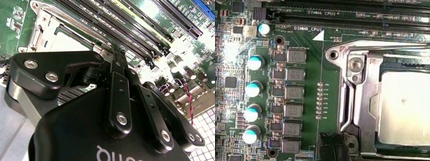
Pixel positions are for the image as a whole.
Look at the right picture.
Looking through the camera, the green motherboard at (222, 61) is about 162 mm away.
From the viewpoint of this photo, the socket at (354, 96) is 164 mm away.
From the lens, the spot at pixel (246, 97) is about 165 mm away.
